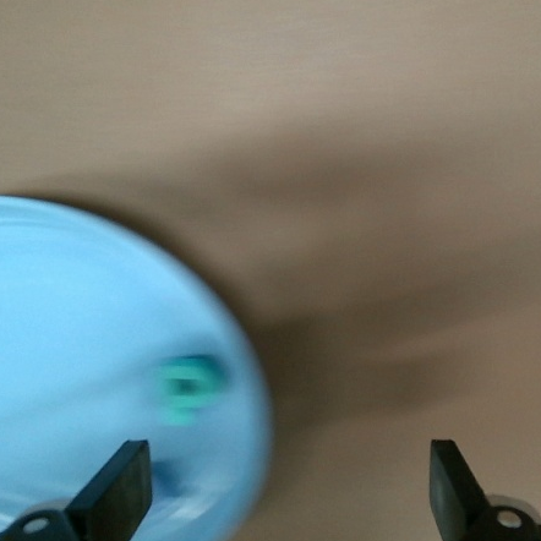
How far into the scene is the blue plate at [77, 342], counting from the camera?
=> 20.9 cm.
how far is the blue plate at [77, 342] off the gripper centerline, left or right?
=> About 9.8 cm to the left, I think.
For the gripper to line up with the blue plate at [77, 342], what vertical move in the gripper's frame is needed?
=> The blue plate at [77, 342] is 2.7 cm up.
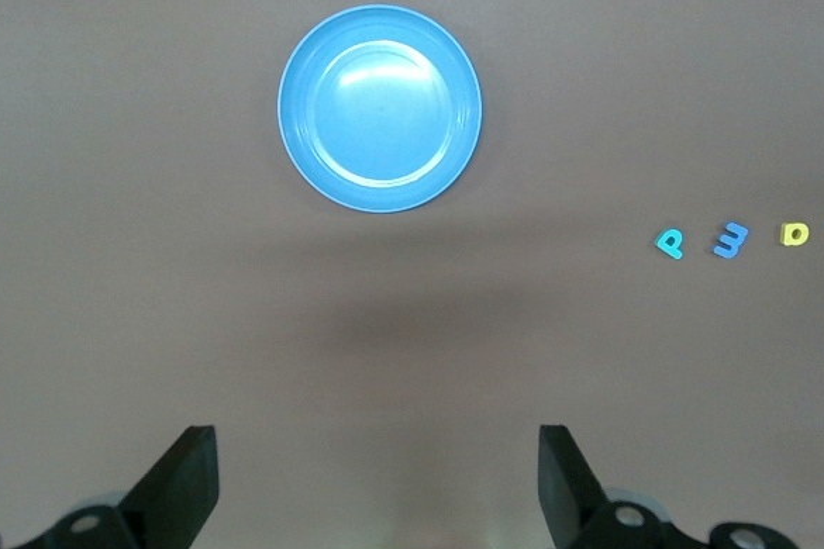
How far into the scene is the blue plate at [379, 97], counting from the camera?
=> 54.2 cm.
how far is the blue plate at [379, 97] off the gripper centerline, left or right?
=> About 2.5 cm to the left, I think.
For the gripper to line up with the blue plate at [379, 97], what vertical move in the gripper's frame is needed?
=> The blue plate at [379, 97] is 16.1 cm up.
